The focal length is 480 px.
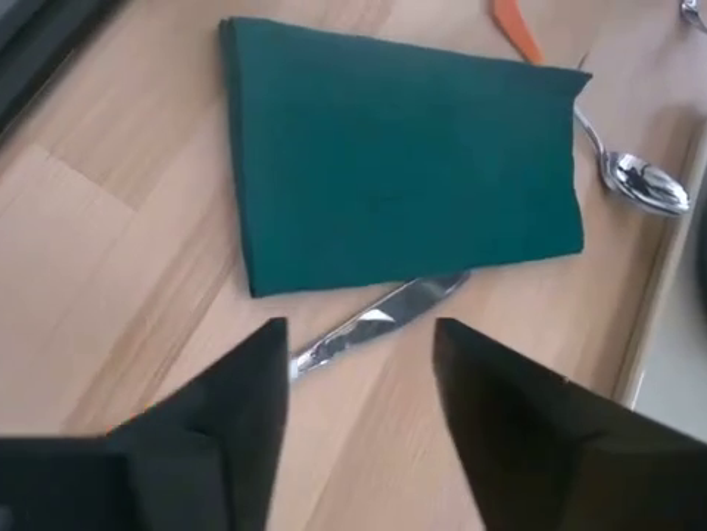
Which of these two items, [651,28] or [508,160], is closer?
[508,160]

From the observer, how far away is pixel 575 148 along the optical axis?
347mm

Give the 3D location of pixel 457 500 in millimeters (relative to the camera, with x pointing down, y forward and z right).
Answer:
(133, 276, 58)

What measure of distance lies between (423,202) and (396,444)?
5.11 inches

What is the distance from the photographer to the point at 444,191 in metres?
0.271

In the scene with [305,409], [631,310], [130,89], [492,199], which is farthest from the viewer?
[631,310]

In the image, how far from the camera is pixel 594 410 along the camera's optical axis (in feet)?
0.223

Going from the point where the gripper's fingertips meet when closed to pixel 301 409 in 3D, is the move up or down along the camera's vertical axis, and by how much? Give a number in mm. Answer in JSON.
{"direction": "down", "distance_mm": 51}

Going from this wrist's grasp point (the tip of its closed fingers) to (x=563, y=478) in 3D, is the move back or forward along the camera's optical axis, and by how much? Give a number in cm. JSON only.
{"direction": "back", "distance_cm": 4.6}

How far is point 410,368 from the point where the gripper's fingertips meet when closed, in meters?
0.158

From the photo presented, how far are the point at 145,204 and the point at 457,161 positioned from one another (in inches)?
6.84

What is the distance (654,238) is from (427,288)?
231 millimetres

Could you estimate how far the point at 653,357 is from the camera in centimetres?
38.4

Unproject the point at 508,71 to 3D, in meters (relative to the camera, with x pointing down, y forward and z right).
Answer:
(-0.120, 0.300, 0.095)

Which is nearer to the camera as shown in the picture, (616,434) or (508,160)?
(616,434)

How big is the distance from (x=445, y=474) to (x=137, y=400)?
0.174 metres

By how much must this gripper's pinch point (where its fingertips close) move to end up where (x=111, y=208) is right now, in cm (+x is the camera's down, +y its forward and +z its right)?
(-4.0, 7.2, -9.8)

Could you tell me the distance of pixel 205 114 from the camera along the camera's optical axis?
205mm

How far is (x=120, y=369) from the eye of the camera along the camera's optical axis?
182 millimetres

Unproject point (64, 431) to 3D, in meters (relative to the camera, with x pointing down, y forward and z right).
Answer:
(0.063, 0.171, -0.110)

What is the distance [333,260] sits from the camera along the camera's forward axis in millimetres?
229

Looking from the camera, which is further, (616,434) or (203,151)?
(203,151)

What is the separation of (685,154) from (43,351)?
0.484 m

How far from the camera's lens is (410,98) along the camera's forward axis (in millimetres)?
259

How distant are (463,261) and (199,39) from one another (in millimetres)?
177

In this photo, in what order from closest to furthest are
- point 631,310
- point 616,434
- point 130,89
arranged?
point 616,434
point 130,89
point 631,310

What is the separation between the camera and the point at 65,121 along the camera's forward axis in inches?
6.88
